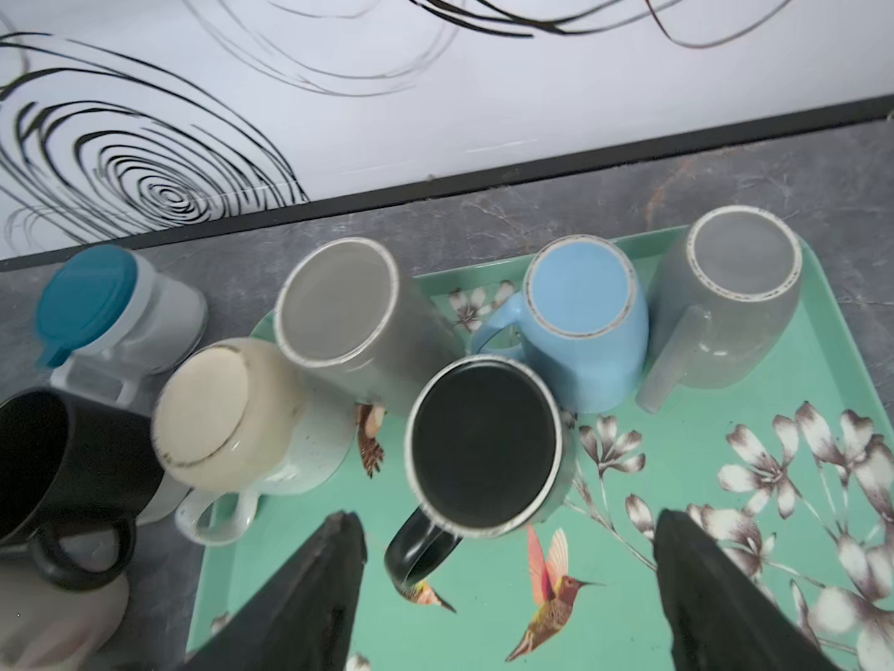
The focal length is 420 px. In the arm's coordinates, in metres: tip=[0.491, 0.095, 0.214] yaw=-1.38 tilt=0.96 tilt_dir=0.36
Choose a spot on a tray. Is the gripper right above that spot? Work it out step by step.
Tray: pixel (486, 632)
Going straight down, the gripper lands at: (574, 524)
Gap right in the picture ≈ -0.056 m
Gap up in the picture ≈ -0.054 m
Picture right, in the arm's axes = (cos(yaw), sin(yaw)) = (cos(-1.38), sin(-1.38)) = (0.190, -0.982)
Picture up, in the arm's axes = (-sin(yaw), cos(yaw)) = (0.982, 0.190)
Move = gap right * picture right + gap up * picture up = -0.056 * (0.190, -0.982) + (-0.054) * (0.982, 0.190) = (-0.064, 0.045) m
Target = tip + move = (0.491, 0.095) + (-0.064, 0.045) = (0.427, 0.140) m
Length of the move = sqrt((-0.064)^2 + 0.045^2) = 0.078 m
Lined up (within 0.02 m)? 0.078 >= 0.02, so no
